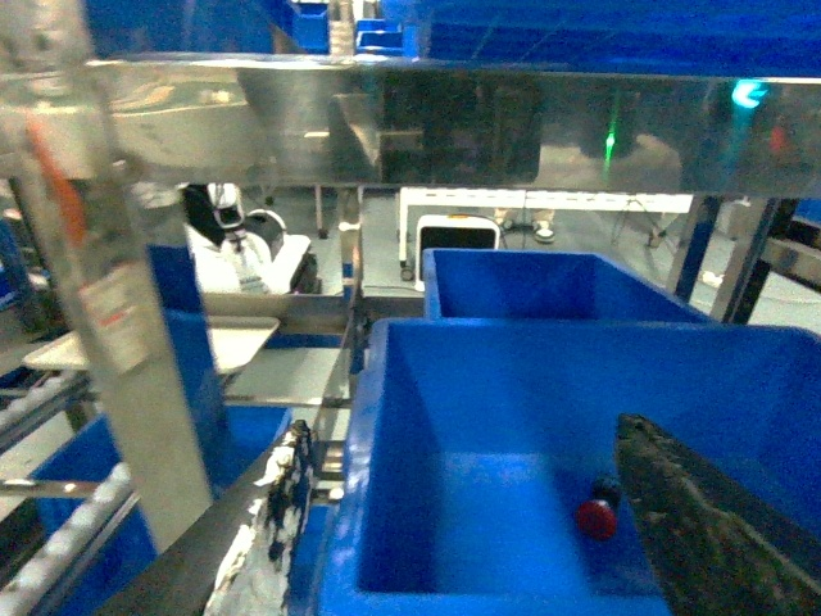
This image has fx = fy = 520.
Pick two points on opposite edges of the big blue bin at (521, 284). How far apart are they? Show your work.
Actual span ≈ 34.7 cm
Endpoints: (426, 283), (654, 286)
Apparent span = √((654 − 426)² + (286 − 283)²) = 228 px
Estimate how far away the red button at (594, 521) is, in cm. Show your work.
Actual span ≈ 3.6 cm
Endpoints: (584, 533), (609, 507)
Apparent span = √((609 − 584)² + (533 − 507)²) = 36 px
Distance from the camera = focal length × actual span / apparent span = 520 × 3.6 / 36 = 52.0 cm
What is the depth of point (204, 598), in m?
0.06
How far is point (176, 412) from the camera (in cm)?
23.0
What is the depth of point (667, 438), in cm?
8.5
